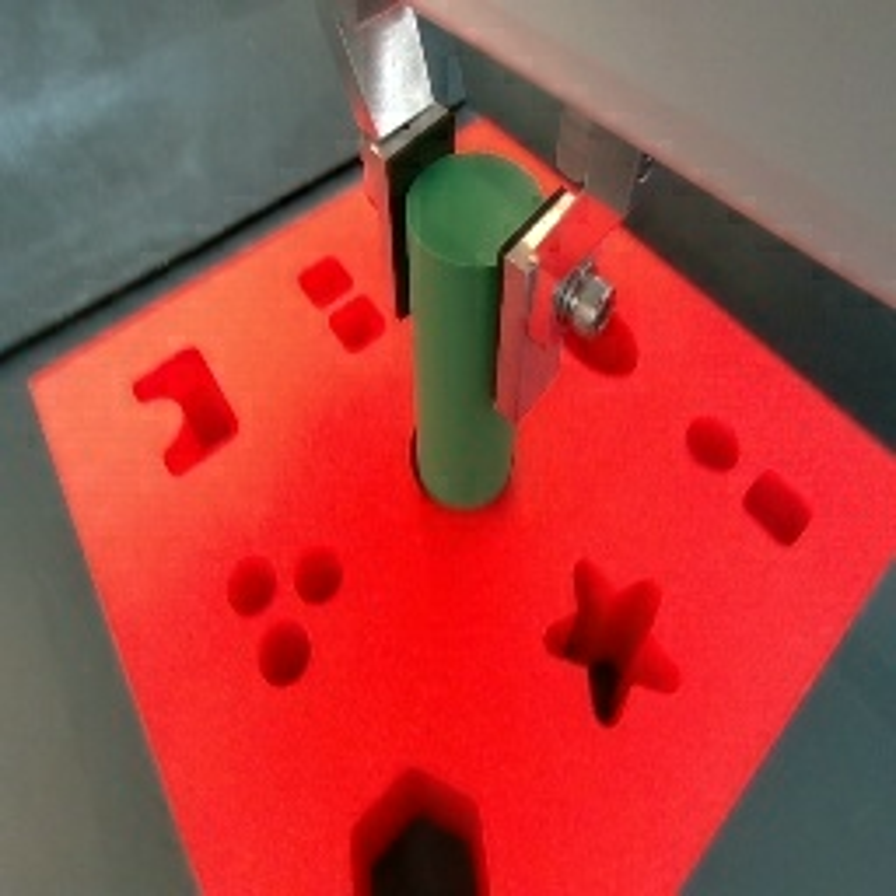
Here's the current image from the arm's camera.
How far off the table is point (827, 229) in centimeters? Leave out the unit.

15.8

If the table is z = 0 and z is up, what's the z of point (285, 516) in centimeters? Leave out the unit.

4.7

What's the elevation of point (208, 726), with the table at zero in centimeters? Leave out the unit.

5.0

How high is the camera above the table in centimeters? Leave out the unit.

20.1

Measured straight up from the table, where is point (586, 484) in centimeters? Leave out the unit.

4.7

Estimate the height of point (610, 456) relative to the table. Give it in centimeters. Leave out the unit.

4.7

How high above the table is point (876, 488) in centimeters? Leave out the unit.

4.7

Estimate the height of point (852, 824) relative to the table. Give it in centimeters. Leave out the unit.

0.0

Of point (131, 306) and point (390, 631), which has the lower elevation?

point (131, 306)

